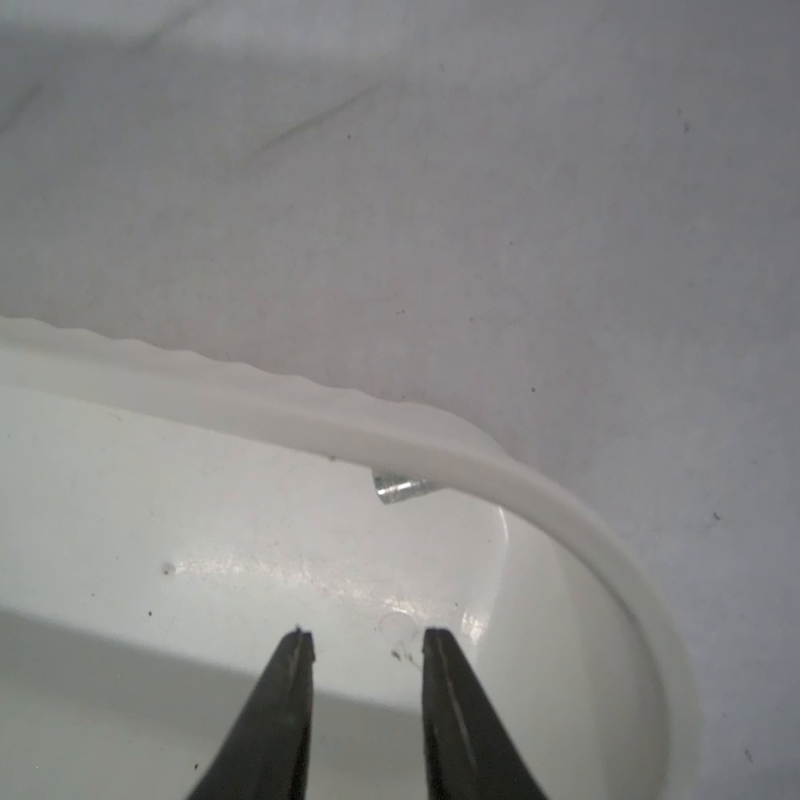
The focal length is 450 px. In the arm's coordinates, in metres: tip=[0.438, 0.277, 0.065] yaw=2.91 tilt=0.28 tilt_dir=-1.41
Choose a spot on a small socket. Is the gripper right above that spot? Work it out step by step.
Small socket: at (399, 491)
Spot straight below the gripper: (387, 549)
Error right in the image: about 0.003 m
Error up in the image: about 0.018 m
Image right, in the arm's axes = (cos(yaw), sin(yaw)) = (cos(2.91), sin(2.91)) = (-0.973, 0.230)
Image up, in the arm's axes = (-sin(yaw), cos(yaw)) = (-0.230, -0.973)
Move = error right * image right + error up * image up = 0.003 * (-0.973, 0.230) + 0.018 * (-0.230, -0.973) = (-0.007, -0.017) m
Goal = tip + move = (0.438, 0.277) + (-0.007, -0.017) = (0.431, 0.260) m
Distance to move = sqrt((-0.007)^2 + (-0.017)^2) = 0.018 m
Lined up (within 0.02 m)? 0.018 < 0.02, so yes
